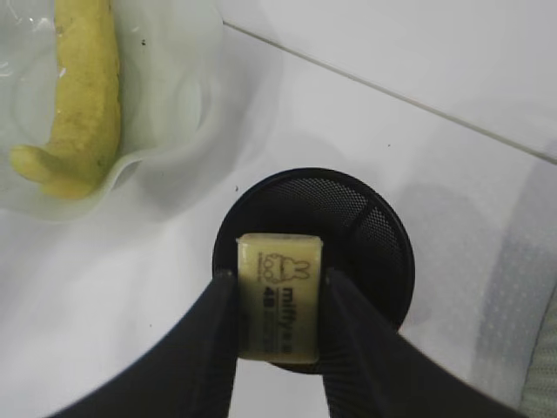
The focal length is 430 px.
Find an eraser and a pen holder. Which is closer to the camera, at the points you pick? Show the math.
Eraser: pixel (281, 295), depth: about 11.0 cm
Pen holder: pixel (365, 226), depth: about 20.0 cm
Depths: 11.0 < 20.0
Answer: eraser
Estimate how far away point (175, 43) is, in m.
0.306
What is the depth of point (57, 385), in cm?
25.1
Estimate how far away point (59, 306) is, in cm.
26.6
